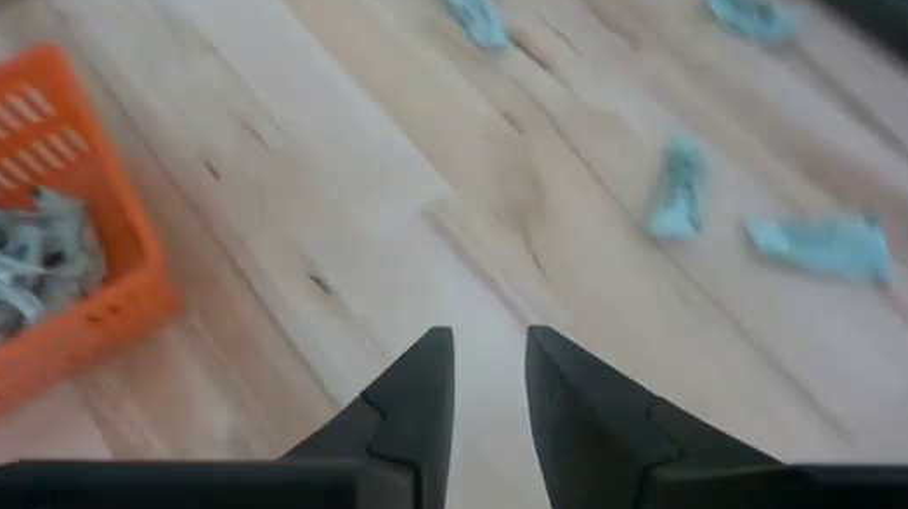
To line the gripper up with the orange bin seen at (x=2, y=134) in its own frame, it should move 7.4 inches left and 0.8 inches up.
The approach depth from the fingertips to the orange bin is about 5.3 inches.
